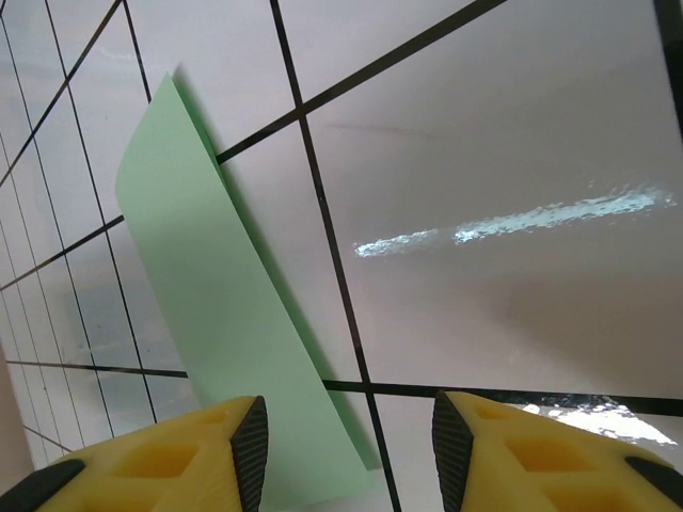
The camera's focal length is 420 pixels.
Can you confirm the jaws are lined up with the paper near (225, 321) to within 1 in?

no

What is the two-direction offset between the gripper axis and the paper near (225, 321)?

left 2.3 in and down 1.8 in

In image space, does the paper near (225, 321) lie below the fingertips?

no

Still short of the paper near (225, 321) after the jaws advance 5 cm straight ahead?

yes

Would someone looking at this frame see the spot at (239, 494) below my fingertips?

yes

